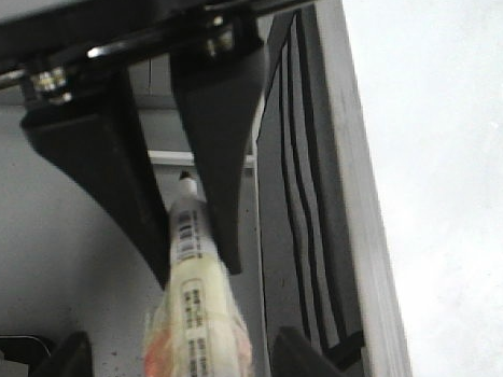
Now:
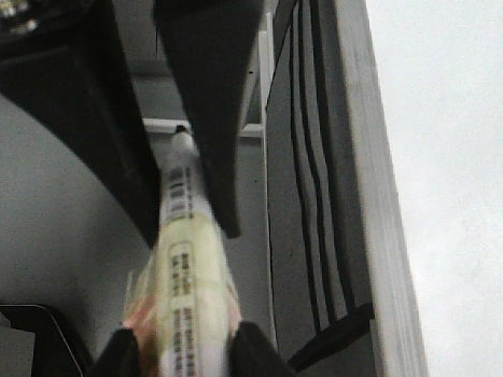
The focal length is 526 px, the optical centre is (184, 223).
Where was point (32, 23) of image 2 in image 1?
[68, 95]
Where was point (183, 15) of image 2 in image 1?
[194, 87]
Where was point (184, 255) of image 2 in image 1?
[195, 291]
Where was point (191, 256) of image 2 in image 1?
[201, 292]
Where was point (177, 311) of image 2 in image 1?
[191, 342]
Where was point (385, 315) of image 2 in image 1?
[375, 343]
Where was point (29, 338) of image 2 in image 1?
[22, 370]
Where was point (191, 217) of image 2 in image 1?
[199, 256]
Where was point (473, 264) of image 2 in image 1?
[455, 294]
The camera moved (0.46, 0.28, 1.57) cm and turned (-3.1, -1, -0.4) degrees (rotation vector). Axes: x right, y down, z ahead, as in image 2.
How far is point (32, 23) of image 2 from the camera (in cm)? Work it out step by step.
In image 1: (68, 95)
Lens distortion: small
Without the rotation = (68, 95) rotated by (3.1, 1, 0.4) degrees = (77, 64)
Disparity in x = 77 - 32 = 45 px
Pixels from centre = 77 - 184 = -107 px
Depth = (focal length · move right - pixels from centre · move ahead) / disparity = (526 · 0.46 - (-107) · 1.57) / 45 = (241.96 - (-167.99)) / 45 = 409.95 / 45 = 9.1 cm
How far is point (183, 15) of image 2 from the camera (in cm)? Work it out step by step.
In image 1: (194, 87)
Lens distortion: small
Without the rotation = (194, 87) rotated by (3.1, 1, 0.4) degrees = (204, 56)
Disparity in y = 56 - 15 = 41 px
Pixels from centre = 56 - 223 = -167 px
Depth = (focal length · move down - pixels from centre · move ahead) / disparity = (526 · 0.28 - (-167) · 1.57) / 41 = (147.28 - (-262.19)) / 41 = 409.47 / 41 = 10.0 cm
